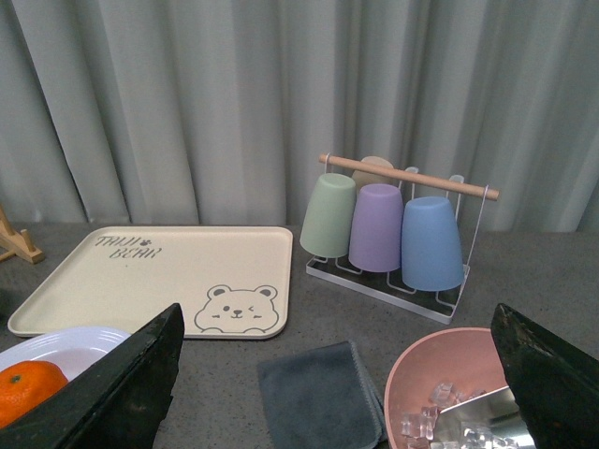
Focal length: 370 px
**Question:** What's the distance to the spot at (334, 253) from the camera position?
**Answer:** Seen from the camera, the spot at (334, 253) lies at a depth of 21.5 inches.

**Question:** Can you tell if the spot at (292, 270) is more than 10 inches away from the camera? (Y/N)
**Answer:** Y.

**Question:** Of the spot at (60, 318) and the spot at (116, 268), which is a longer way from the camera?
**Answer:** Between the spot at (60, 318) and the spot at (116, 268), the greater distance from the camera belongs to the spot at (116, 268).

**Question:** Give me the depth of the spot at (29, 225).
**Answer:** Along the camera's viewing axis, the spot at (29, 225) is 29.6 inches out.

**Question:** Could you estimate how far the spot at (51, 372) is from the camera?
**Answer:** The distance from the camera to the spot at (51, 372) is 14.4 inches.

